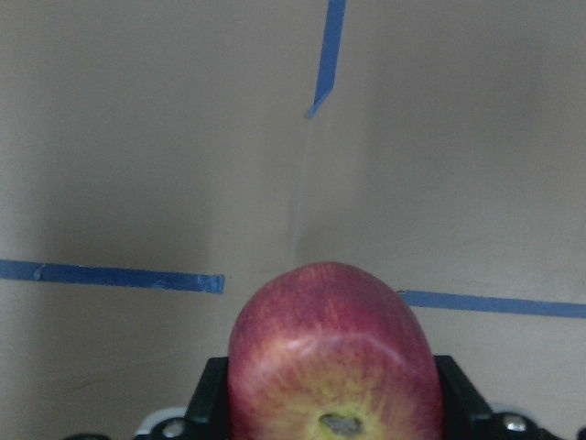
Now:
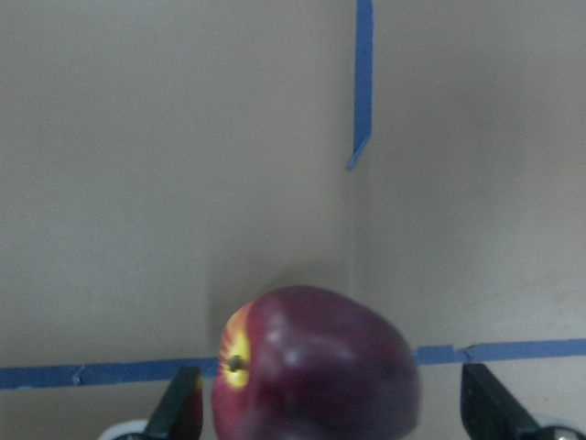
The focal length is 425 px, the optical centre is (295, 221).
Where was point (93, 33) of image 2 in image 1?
out of view
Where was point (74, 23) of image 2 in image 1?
out of view
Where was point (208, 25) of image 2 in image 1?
out of view
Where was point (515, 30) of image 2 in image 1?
out of view
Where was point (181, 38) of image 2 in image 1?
out of view
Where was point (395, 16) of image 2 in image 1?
out of view
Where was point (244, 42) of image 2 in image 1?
out of view
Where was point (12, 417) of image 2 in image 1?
out of view
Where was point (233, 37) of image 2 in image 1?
out of view
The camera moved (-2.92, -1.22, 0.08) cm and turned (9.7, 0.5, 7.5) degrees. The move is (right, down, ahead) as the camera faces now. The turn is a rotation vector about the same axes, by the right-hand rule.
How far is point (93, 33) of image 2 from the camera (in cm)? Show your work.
Match in image 1: out of view, so can't triangulate
Depth ≈ 21.7 cm
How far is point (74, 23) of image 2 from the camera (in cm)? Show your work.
Match in image 1: out of view, so can't triangulate
Depth ≈ 21.6 cm
